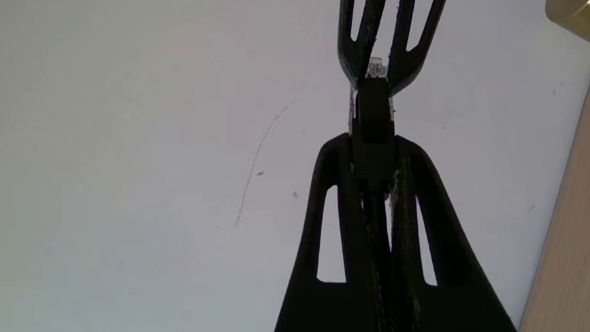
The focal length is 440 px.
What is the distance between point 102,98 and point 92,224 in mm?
133

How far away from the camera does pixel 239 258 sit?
1.608 feet

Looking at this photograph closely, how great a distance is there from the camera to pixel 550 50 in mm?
576

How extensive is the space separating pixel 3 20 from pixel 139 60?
0.136 metres

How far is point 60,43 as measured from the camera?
1.602 feet

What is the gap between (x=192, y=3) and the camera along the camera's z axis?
1.688 ft

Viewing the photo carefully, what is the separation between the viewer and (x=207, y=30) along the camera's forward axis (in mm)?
514

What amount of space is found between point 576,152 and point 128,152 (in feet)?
1.824

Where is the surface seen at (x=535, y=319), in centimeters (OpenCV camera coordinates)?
(29.4, 18.8, 51.2)

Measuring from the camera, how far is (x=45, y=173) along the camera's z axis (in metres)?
0.474

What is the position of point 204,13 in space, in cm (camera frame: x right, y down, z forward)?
(-10.2, -17.5, 51.6)

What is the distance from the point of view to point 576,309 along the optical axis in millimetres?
461

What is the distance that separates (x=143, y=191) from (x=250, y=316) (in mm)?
177

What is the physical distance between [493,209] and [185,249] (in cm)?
37.4

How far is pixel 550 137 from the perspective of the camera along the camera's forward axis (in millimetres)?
564

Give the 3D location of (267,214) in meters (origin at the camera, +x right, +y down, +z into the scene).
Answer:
(-0.030, 0.054, 0.499)

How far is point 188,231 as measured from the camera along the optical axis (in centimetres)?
48.6

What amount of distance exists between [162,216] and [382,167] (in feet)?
1.350
